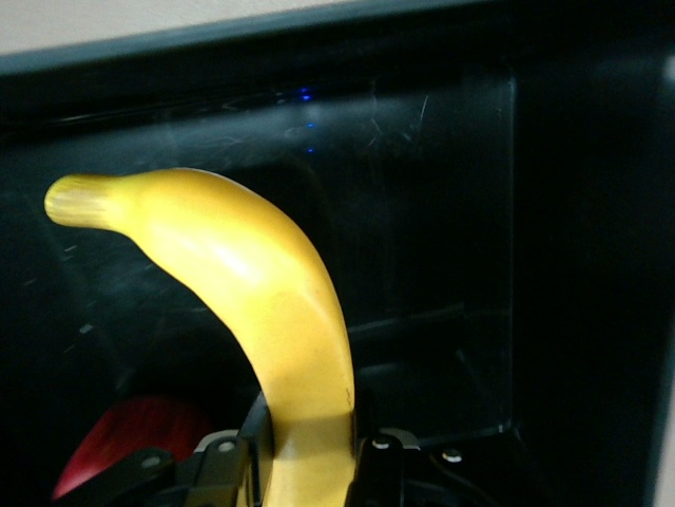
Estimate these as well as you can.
Which is further off, point (547, 364) or point (173, 172)? Use a full sentence.
=> Out of point (547, 364) and point (173, 172), the one further from the camera is point (547, 364).
is the camera less than 200 millimeters away from point (237, 255)
Reply YES or NO.
=> YES
Say the depth of point (531, 481). (Unit: mm) Use a full sentence.
=> From the look of it, point (531, 481) is 229 millimeters from the camera.
Measure how far point (237, 255) and point (275, 25) are from each other. (Unit: mm) Use a full sentence.
=> The straight-line distance between point (237, 255) and point (275, 25) is 60 millimeters.
Which of point (275, 25) and point (305, 301) is at the front, depth-wise? Use a full sentence.
=> Measured from the camera, the closer of point (275, 25) and point (305, 301) is point (275, 25).
Camera distance of point (385, 483), in mm? Use a full sentence.
=> Point (385, 483) lies at roughly 93 millimeters from the camera.
